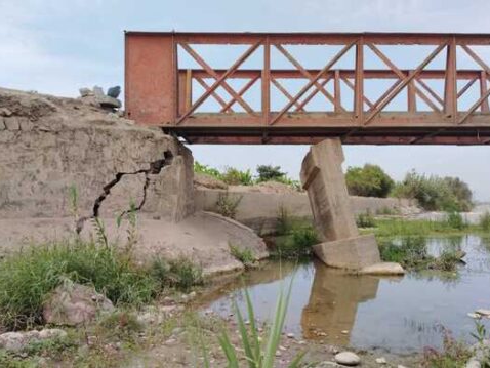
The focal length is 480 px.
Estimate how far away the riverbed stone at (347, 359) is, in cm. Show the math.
Endpoints: (334, 358), (360, 358)
Physical size ~ 23.9 cm
Size in pixels = 360 - 334 = 26 px
Distance = focal length * physical size / size in pixels = 480 * 23.9 / 26 = 441.2 cm
